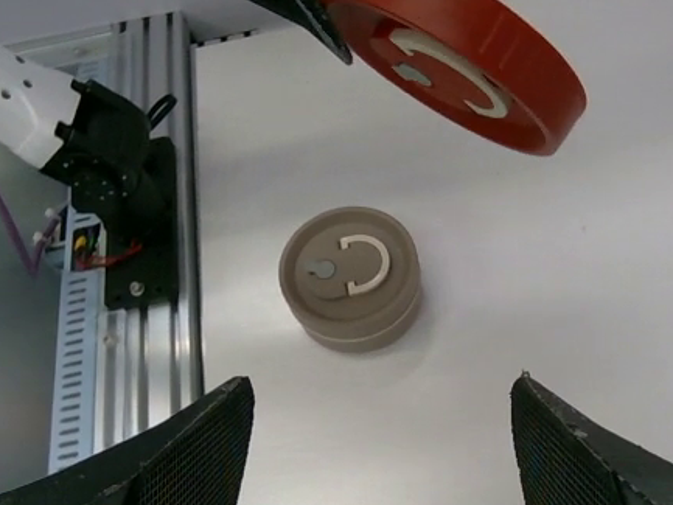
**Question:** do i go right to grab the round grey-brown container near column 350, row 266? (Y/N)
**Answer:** N.

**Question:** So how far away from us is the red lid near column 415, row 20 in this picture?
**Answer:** 19.7 cm.

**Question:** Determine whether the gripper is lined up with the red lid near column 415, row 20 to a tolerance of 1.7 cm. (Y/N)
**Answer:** N.

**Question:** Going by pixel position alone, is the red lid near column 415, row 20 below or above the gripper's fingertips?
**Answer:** Above.

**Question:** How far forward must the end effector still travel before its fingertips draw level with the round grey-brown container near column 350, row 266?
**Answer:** 26.9 cm.

